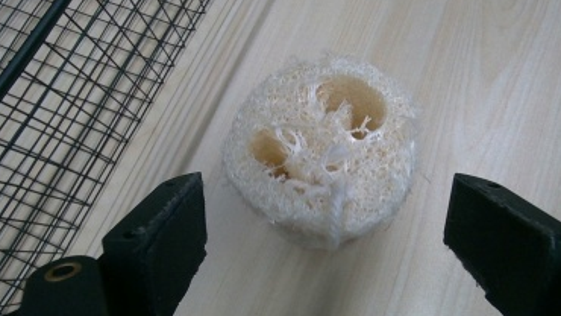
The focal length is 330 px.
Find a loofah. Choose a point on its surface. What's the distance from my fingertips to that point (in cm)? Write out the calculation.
Where the fingertips would meet: at (325, 193), depth: about 11.4 cm
Loofah: at (320, 146), depth: about 9.8 cm
Forward = object depth - fingertip depth = 9.8 - 11.4 = -1.6 cm
Right of the fingertips: about -0.3 cm
Down from the fingertips: about -1.5 cm
Total distance = sqrt(forward^2 + right^2 + down^2) = sqrt((-1.6)^2 + (-0.3)^2 + (-1.5)^2) = 2.2 cm
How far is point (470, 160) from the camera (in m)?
0.176
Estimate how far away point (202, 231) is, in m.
0.093
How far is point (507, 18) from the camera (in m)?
0.197
